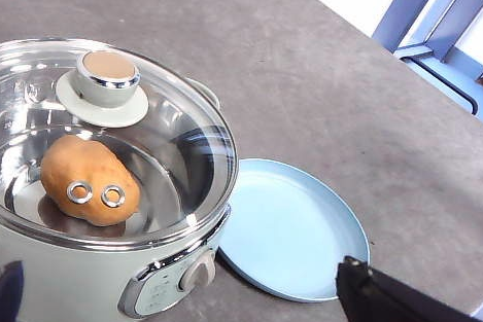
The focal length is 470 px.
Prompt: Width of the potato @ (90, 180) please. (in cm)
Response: 9.2 cm

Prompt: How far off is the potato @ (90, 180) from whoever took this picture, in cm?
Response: It's about 38.4 cm away.

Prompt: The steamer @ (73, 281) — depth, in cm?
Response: About 31.5 cm from the camera.

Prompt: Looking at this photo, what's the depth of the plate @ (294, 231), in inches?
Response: 21.5 in, roughly.

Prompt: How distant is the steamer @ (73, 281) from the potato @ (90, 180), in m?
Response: Best guess: 0.097 m.

